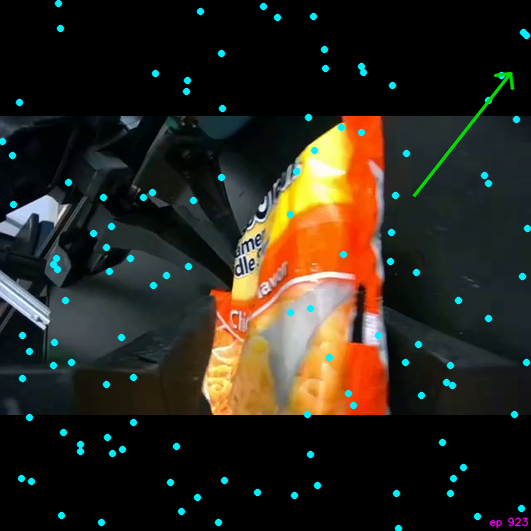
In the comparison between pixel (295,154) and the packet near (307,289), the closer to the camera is the packet near (307,289).
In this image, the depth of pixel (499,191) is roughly eleven centimetres.
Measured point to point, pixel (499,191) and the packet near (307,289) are ten centimetres apart.
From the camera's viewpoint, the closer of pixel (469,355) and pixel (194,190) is pixel (469,355).
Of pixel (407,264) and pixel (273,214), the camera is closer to pixel (273,214).
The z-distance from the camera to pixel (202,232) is fourteen centimetres.
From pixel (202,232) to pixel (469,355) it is twelve centimetres.
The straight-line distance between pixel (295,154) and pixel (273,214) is eleven centimetres.
